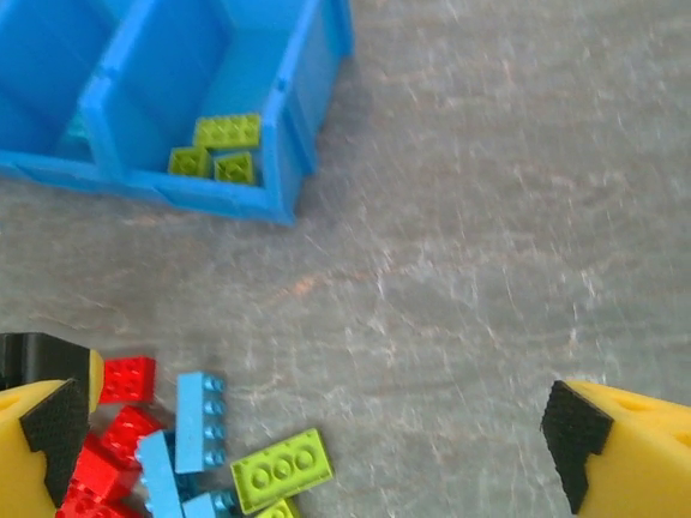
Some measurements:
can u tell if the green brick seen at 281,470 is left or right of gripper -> Left.
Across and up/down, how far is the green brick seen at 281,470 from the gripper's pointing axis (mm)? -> Left 21 mm, down 214 mm.
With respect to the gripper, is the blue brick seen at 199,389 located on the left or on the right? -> Left.
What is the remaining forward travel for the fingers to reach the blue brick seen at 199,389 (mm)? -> 175 mm.
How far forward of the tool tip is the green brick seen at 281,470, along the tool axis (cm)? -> 14.2 cm.
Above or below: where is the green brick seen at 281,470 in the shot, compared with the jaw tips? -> Below.
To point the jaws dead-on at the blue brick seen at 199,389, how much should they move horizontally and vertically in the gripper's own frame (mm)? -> Left 79 mm, down 173 mm.
